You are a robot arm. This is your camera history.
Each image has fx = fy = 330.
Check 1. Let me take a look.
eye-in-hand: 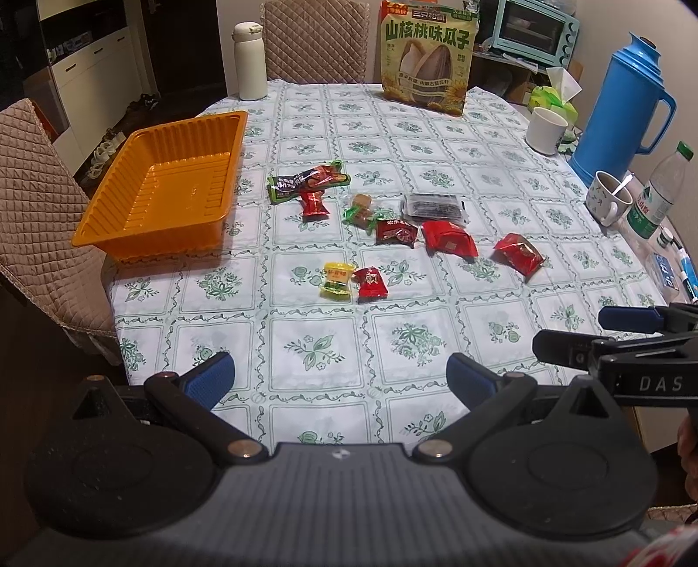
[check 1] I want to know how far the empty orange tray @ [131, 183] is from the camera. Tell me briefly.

I'd estimate 0.417m.

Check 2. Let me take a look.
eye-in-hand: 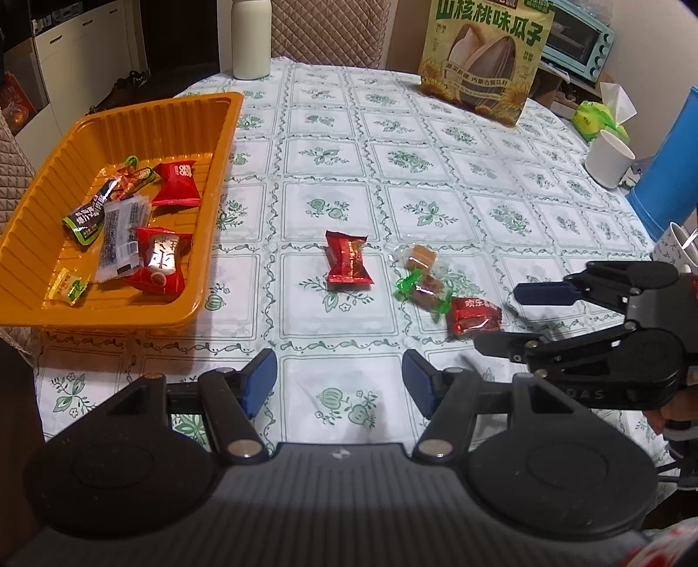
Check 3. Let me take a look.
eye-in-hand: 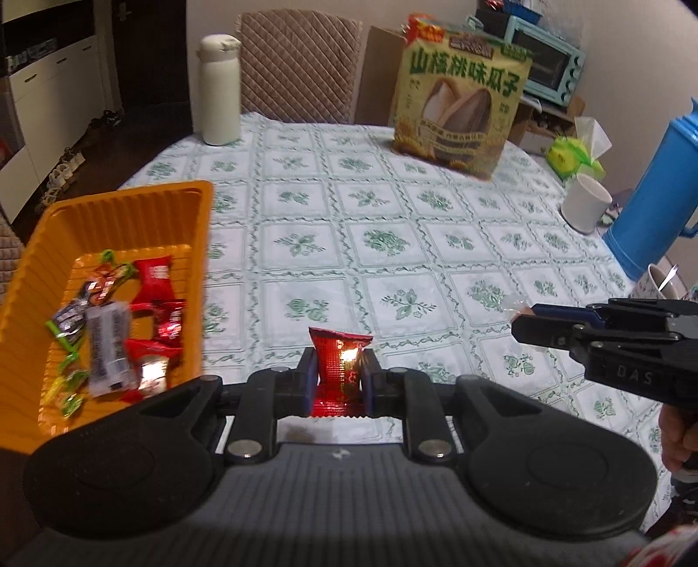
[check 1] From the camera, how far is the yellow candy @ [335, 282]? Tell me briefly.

Around 0.333m.

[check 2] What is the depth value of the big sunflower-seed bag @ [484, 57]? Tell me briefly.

Around 0.393m.

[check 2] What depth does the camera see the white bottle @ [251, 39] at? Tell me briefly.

Approximately 0.412m.

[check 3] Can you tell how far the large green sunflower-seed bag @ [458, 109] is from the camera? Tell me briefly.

Close to 0.437m.

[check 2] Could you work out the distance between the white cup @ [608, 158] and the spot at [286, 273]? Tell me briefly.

They're about 0.555m apart.

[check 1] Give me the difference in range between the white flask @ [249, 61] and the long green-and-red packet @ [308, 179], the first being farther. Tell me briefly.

0.149m, approximately.

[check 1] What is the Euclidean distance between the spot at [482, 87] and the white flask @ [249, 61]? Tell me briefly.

It's about 1.263m.

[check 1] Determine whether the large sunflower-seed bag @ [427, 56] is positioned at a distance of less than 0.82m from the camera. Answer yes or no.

yes

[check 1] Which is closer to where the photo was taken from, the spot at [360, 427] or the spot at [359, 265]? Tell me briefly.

The spot at [360, 427], by the look of it.

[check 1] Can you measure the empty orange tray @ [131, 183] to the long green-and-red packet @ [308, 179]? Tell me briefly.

That's roughly 0.285m.

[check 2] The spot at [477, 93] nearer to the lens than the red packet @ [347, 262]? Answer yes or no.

no

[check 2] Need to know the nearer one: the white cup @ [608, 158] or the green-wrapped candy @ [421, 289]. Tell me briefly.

The green-wrapped candy, I think.

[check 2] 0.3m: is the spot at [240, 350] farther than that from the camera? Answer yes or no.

no

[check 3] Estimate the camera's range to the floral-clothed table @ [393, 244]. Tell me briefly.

0.372m, roughly.

